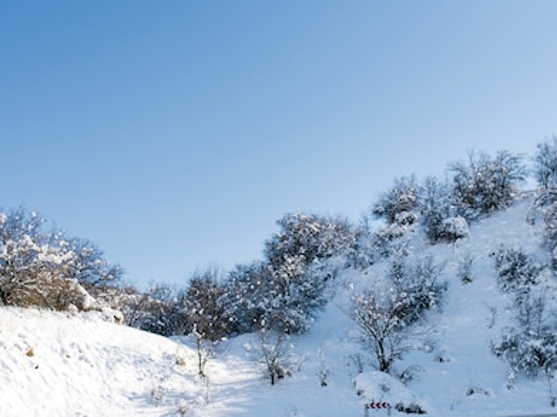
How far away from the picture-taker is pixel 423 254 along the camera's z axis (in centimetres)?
4072

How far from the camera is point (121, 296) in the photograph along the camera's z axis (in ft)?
153

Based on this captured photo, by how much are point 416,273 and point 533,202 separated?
40.6 ft

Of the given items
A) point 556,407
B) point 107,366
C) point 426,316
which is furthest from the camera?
point 426,316

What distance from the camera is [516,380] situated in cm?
2696

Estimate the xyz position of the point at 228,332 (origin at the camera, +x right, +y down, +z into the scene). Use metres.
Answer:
(-3.42, 8.58, 38.90)

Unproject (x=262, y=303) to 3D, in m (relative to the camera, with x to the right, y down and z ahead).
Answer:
(-1.03, 6.45, 37.88)

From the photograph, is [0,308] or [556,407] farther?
[0,308]

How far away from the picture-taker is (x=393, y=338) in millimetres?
31407

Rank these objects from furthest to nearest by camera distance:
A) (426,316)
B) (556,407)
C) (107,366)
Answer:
(426,316), (107,366), (556,407)

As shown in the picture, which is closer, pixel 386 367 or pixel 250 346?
pixel 386 367

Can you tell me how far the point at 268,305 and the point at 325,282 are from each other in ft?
21.7

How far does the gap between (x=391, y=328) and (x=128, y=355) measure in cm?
1393

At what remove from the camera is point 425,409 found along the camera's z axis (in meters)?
24.3

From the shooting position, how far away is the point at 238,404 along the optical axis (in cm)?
2599

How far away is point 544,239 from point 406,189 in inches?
636

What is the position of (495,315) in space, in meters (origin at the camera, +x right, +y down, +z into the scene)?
(12.58, 6.22, 32.11)

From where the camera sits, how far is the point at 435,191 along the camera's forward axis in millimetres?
48579

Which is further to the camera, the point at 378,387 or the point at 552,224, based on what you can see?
the point at 552,224

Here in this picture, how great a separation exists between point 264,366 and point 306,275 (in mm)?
10682

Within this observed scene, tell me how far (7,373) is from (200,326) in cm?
1251

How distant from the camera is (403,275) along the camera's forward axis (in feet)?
123

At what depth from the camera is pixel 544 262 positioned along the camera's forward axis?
3470 cm
